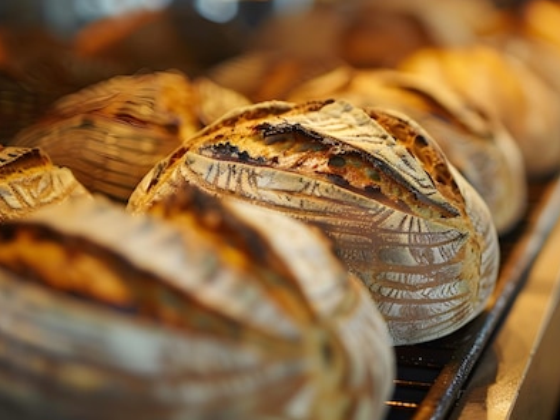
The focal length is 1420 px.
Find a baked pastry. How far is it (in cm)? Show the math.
Position in the image: (354, 201)
Edges: (208, 127), (496, 275)
Apparent span = √((496 − 208)² + (275 − 127)²) = 324 px
Physical span ≈ 20.0 cm
Distance = focal length × physical span / apparent span = 1420 × 20.0 / 324 = 87.7 cm
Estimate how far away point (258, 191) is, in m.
0.85
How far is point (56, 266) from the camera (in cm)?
68.0
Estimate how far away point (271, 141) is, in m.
0.88
